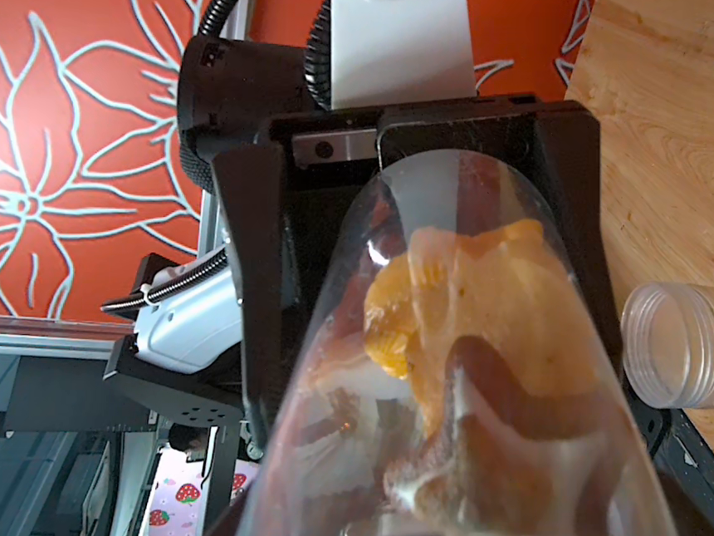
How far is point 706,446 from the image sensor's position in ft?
1.340

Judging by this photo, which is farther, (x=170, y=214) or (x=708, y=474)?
(x=170, y=214)

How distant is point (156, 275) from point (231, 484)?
0.733 m

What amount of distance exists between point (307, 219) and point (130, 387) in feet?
1.221

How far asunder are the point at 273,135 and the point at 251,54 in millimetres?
94

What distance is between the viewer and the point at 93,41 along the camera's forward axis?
2.199 ft

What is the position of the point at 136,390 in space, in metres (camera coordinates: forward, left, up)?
(0.492, 0.164, -0.083)

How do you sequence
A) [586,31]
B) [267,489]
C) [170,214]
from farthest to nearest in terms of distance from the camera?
[170,214], [586,31], [267,489]

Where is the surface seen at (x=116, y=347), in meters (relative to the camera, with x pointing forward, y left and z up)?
(0.492, 0.180, -0.053)

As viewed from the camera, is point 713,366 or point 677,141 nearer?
point 713,366

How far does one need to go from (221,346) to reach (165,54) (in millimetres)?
377

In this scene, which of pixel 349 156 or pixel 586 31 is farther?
pixel 586 31

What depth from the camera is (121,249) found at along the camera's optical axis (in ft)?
2.644

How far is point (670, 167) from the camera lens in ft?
1.522

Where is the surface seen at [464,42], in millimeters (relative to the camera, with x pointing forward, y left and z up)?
(168, -34, 67)

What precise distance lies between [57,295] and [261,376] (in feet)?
2.590

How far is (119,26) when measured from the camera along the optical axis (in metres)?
0.661

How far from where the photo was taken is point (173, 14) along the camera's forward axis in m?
0.657

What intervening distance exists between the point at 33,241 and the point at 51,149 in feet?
0.399

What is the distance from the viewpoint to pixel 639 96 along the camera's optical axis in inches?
20.20

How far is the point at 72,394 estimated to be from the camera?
980 millimetres

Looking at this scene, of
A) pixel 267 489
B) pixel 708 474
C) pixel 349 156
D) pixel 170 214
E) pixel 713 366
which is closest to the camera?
pixel 267 489

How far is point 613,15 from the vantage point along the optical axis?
0.574 meters
